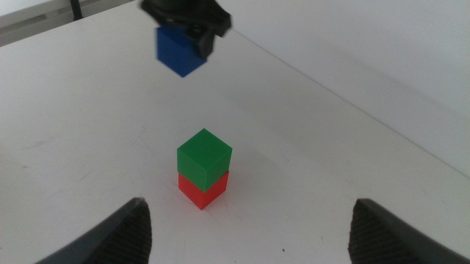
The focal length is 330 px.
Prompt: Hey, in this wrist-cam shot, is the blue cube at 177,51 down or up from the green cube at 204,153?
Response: up

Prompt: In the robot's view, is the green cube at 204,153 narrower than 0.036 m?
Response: No.

